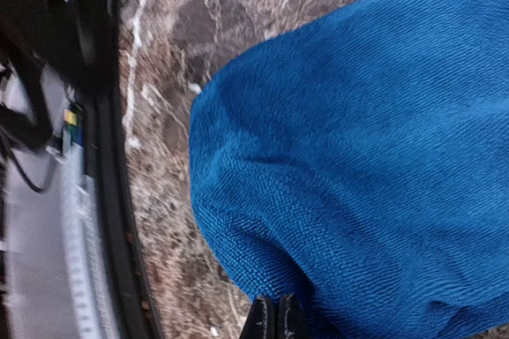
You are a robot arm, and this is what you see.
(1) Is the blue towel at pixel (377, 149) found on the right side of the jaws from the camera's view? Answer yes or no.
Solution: Yes.
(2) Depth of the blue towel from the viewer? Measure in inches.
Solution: Roughly 4.0 inches.
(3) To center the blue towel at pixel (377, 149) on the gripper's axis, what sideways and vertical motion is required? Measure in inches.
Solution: 1.4 inches right / 1.8 inches up.
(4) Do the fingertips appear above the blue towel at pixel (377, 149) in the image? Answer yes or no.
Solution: No.
